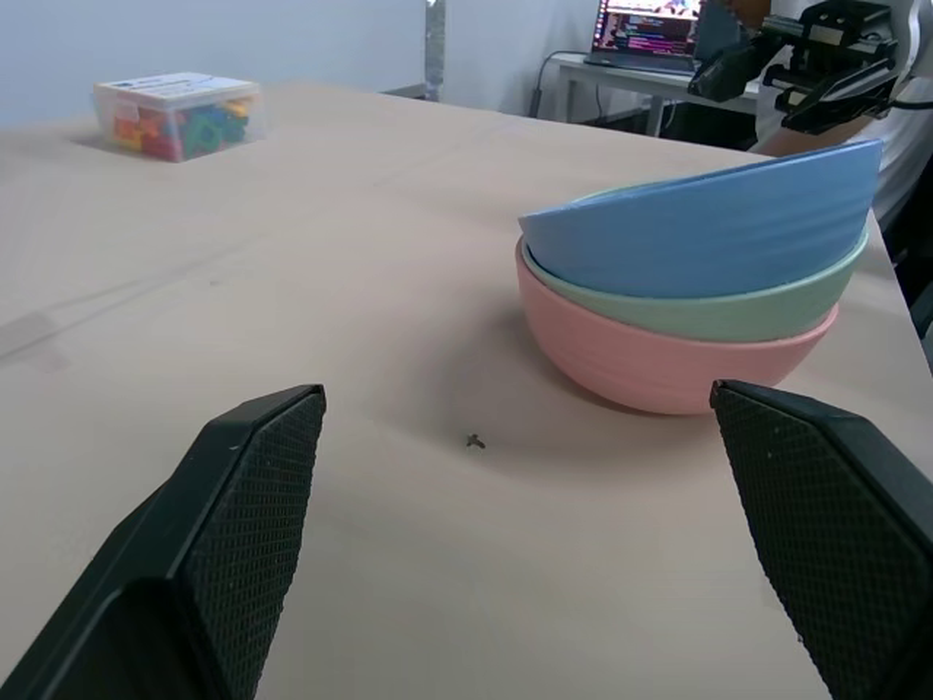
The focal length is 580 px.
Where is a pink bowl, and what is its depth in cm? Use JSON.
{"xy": [646, 371], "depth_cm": 21.9}
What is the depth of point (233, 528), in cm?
6.5
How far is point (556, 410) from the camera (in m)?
0.25
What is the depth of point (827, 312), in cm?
21.2
